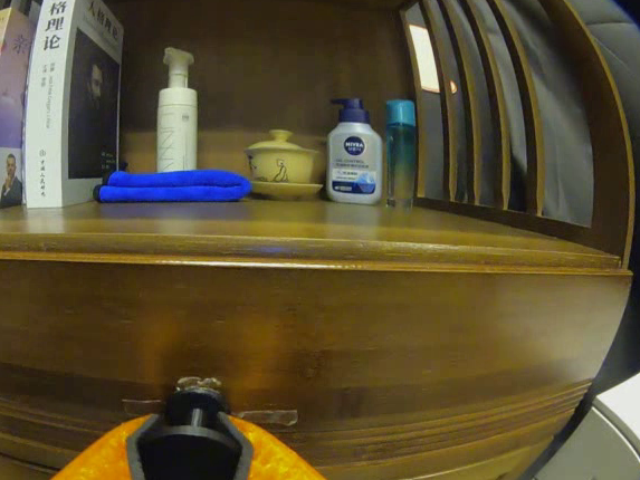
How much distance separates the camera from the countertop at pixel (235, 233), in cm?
14.2
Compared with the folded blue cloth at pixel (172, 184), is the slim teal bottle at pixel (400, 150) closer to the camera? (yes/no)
no
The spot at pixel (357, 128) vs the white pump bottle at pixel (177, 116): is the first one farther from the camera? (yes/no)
yes
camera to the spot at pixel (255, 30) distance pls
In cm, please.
44.0
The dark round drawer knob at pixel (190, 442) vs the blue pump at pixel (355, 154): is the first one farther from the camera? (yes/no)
no
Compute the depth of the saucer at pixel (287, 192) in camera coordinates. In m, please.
0.369
